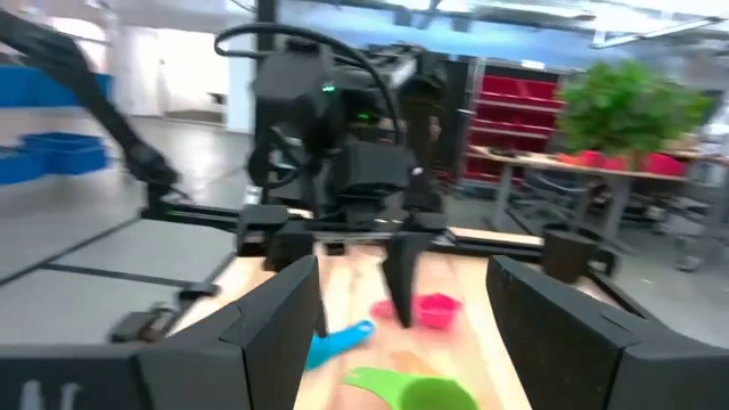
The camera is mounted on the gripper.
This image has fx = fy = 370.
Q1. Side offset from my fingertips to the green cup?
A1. Right by 1.3 inches.

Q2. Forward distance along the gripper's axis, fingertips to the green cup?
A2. Around 7.1 inches.

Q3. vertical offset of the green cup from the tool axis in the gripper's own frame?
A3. Down by 9.6 inches.

